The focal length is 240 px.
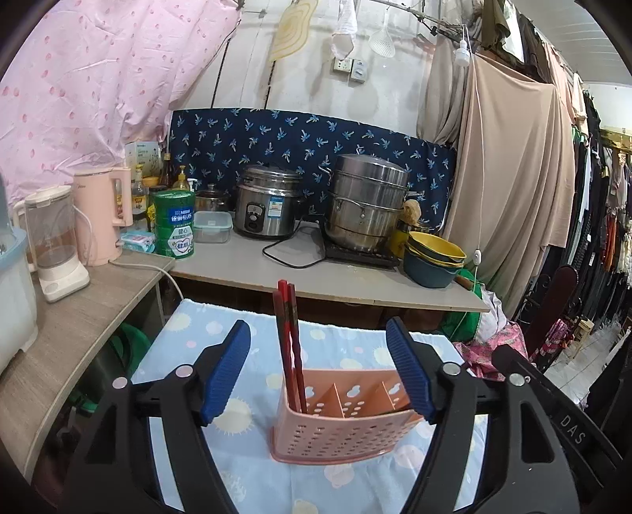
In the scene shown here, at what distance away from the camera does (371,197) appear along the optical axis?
2.503 feet

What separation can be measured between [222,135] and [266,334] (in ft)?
3.114

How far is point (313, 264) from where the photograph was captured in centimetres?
77.9

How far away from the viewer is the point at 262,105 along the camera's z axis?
102.2 centimetres

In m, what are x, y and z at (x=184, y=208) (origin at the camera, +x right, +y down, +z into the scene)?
(-0.363, -0.130, 0.590)

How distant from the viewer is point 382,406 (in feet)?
0.834

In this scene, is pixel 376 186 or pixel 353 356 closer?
pixel 353 356

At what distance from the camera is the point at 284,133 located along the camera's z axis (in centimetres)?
99.0

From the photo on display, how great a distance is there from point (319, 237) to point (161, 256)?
0.655m

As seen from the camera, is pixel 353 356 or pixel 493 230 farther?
pixel 493 230

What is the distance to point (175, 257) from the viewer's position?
62.0 centimetres

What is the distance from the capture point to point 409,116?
1088 mm

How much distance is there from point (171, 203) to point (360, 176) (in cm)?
57.5

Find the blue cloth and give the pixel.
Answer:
(245, 467)

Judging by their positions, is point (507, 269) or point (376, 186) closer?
point (376, 186)

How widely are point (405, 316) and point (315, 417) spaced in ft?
2.360

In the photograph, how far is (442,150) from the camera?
40.54 inches

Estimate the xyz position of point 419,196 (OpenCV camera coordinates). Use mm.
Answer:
(498, -290, 1077)
